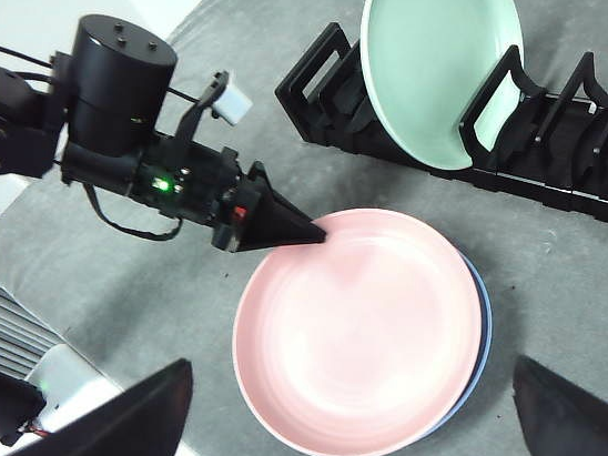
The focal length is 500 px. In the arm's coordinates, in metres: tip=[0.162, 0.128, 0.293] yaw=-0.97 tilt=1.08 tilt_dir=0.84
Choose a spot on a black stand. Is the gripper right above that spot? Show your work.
Black stand: at (606, 158)
Going straight down, the gripper lands: below the picture
Offset right in the picture ≈ 0.120 m
Offset up in the picture ≈ 0.245 m
Picture right, in the arm's axes = (cos(yaw), sin(yaw)) = (cos(-0.97), sin(-0.97)) = (0.565, -0.825)
Picture up, in the arm's axes = (-sin(yaw), cos(yaw)) = (0.825, 0.565)
Move = offset right × picture right + offset up × picture up = 0.120 × (0.565, -0.825) + 0.245 × (0.825, 0.565) = (0.270, 0.039) m
New position = tip + move = (0.162, 0.128) + (0.270, 0.039) = (0.432, 0.167) m
Length of the move = √(0.270² + 0.039²) = 0.273 m
Lined up (within 0.02 m)? 0.273 ≥ 0.02, so no
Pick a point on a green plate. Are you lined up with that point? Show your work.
Green plate: at (434, 43)
Going straight down, the gripper lands: below the picture
Offset right in the picture ≈ 0.013 m
Offset up in the picture ≈ 0.378 m
Picture right, in the arm's axes = (cos(yaw), sin(yaw)) = (cos(-0.97), sin(-0.97)) = (0.565, -0.825)
Picture up, in the arm's axes = (-sin(yaw), cos(yaw)) = (0.825, 0.565)
Move = offset right × picture right + offset up × picture up = 0.013 × (0.565, -0.825) + 0.378 × (0.825, 0.565) = (0.319, 0.203) m
New position = tip + move = (0.162, 0.128) + (0.319, 0.203) = (0.481, 0.331) m
Length of the move = √(0.319² + 0.203²) = 0.378 m
Lined up (within 0.02 m)? 0.378 ≥ 0.02, so no
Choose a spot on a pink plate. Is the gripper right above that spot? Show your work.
Pink plate: at (357, 332)
Going straight down, the gripper lands: below the picture
Offset right in the picture ≈ -0.105 m
Offset up in the picture ≈ 0.159 m
Picture right, in the arm's axes = (cos(yaw), sin(yaw)) = (cos(-0.97), sin(-0.97)) = (0.565, -0.825)
Picture up, in the arm's axes = (-sin(yaw), cos(yaw)) = (0.825, 0.565)
Move = offset right × picture right + offset up × picture up = -0.105 × (0.565, -0.825) + 0.159 × (0.825, 0.565) = (0.072, 0.176) m
New position = tip + move = (0.162, 0.128) + (0.072, 0.176) = (0.234, 0.304) m
Length of the move = √(0.072² + 0.176²) = 0.190 m
Lined up (within 0.02 m)? 0.190 ≥ 0.02, so no
